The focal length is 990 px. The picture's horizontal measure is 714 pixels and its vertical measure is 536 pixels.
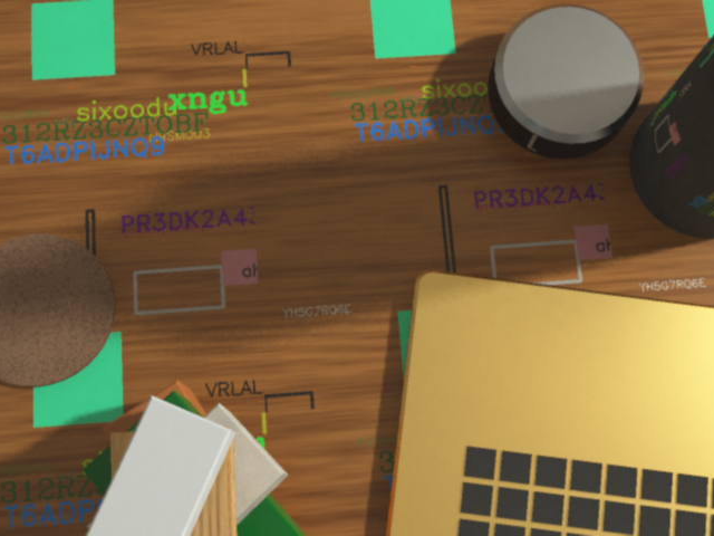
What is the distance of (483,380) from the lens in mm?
536

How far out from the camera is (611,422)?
0.532m

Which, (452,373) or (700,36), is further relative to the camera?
(700,36)

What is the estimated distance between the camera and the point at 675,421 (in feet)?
1.749

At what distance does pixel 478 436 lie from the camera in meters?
0.529

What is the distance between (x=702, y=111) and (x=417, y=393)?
0.205 m

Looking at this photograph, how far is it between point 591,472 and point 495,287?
0.367 ft

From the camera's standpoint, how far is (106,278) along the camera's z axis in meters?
0.553

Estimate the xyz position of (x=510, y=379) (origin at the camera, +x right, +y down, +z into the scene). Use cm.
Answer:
(8.4, 6.0, 53.6)

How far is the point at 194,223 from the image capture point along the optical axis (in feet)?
1.854

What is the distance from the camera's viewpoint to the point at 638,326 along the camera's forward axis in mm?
544

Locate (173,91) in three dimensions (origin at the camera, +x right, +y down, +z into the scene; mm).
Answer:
(-108, -105, 583)

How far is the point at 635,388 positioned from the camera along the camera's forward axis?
0.537 metres

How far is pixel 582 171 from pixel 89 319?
29.5cm

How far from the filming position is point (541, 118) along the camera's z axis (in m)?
0.546

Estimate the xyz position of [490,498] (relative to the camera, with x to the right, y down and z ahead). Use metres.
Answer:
(0.071, 0.122, 0.521)

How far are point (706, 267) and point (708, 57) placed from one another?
0.151 metres

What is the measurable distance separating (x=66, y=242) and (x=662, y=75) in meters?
0.364

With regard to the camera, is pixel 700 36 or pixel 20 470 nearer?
pixel 20 470

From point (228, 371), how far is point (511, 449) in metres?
0.160
